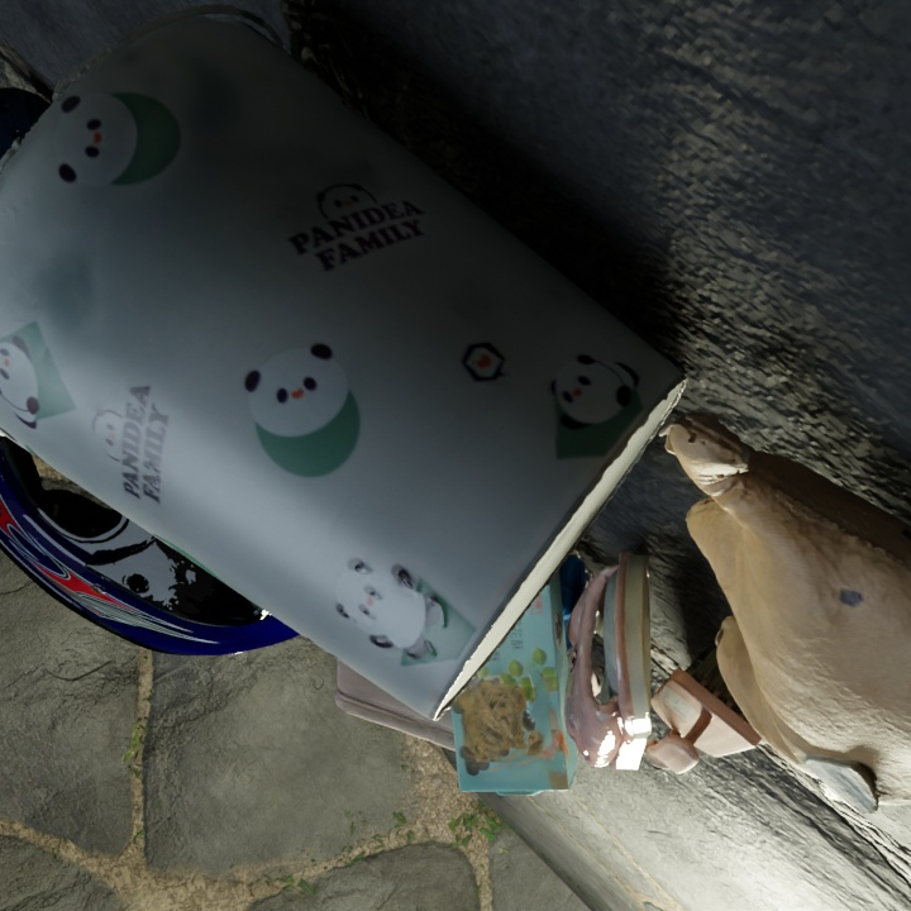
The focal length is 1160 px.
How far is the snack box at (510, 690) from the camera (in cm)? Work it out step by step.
Opposite edges: (570, 556), (559, 790)
True size ≈ 15.6 cm
Size in pixels = √((570 − 559)² + (790 − 556)²) = 234 px
Depth = focal length × true size / size in pixels = 1160 × 15.6 / 234 = 77.3 cm
